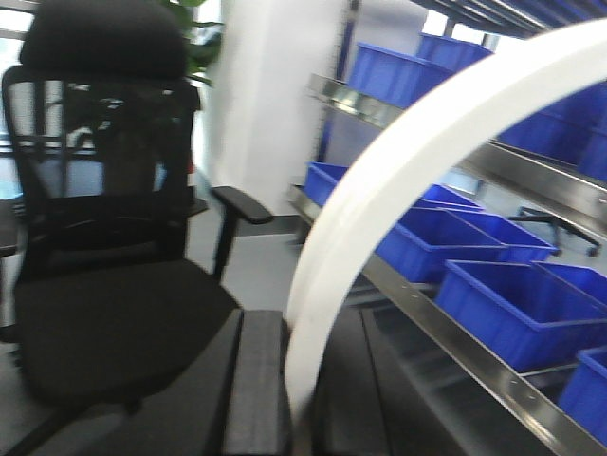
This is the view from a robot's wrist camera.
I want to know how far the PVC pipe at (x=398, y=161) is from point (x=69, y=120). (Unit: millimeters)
1259
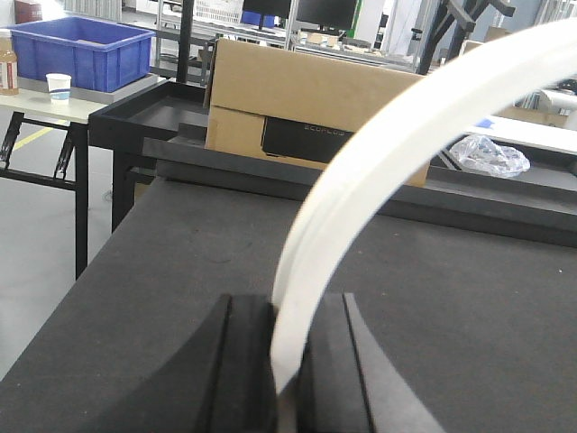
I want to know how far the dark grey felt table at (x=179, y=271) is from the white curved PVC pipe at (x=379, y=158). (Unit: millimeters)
600
